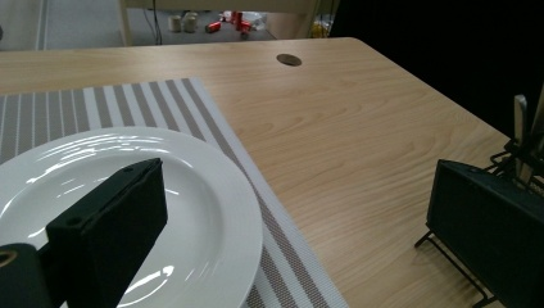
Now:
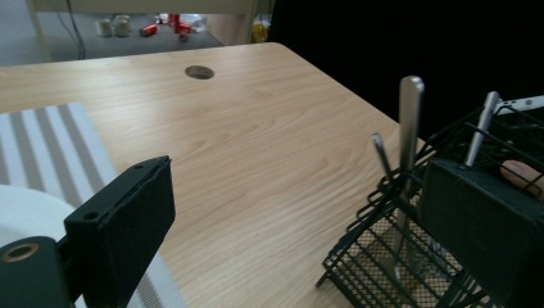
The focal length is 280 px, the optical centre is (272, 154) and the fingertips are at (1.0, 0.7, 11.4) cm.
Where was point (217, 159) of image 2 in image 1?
[315, 134]
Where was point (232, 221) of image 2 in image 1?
[335, 184]
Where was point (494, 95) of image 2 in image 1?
out of view
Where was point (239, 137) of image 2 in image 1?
[331, 117]
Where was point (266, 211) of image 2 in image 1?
[363, 180]
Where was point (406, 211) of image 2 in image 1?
[533, 166]
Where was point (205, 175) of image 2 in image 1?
[307, 145]
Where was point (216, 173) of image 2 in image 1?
[315, 145]
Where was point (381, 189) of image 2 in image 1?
[510, 149]
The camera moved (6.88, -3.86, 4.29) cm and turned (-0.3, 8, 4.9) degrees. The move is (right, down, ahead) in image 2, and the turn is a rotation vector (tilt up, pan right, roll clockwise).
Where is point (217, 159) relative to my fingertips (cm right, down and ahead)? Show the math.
In image 1: (315, 134)
Lens distortion: small
Without the rotation = (315, 134) rotated by (0.3, -8, -4.9) degrees = (274, 131)
Shift in x = 274 - 217 = 57 px
Pixels from centre = 274 - 272 = 2 px
Depth = (focal length * move right - pixels from centre * move ahead) / shift = (280 * 6.88 - 2 * 4.29) / 57 = (1926.4 - 8.58) / 57 = 1917.82 / 57 = 33.6 cm
Right of the camera = (x - centre x) * depth / focal length = (217 - 272) * 33.6 / 280 = -6.6 cm
Down from the camera = (y - centre y) * depth / focal length = (159 - 154) * 33.6 / 280 = 0.6 cm
From the fingertips = (right, down, depth) - fingertips = (-6.6, 0.6, 33.6) - (1.0, 0.7, 11.4) = (-7.6, -0.1, 22.2) cm
Between the fingers? no
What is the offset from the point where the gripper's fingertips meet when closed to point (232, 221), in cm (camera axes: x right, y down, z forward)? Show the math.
In image 1: (335, 184)
Lens distortion: small
Without the rotation = (335, 184) rotated by (0.3, -8, -4.9) degrees = (297, 178)
Shift in x = 297 - 232 = 65 px
Pixels from centre = 297 - 272 = 25 px
Depth = (focal length * move right - pixels from centre * move ahead) / shift = (280 * 6.88 - 25 * 4.29) / 65 = (1926.4 - 107.25) / 65 = 1819.15 / 65 = 28.0 cm
Right of the camera = (x - centre x) * depth / focal length = (232 - 272) * 28.0 / 280 = -4.0 cm
Down from the camera = (y - centre y) * depth / focal length = (221 - 154) * 28.0 / 280 = 6.7 cm
From the fingertips = (right, down, depth) - fingertips = (-4.0, 6.7, 28.0) - (1.0, 0.7, 11.4) = (-5.0, 6.0, 16.6) cm
Between the fingers? no
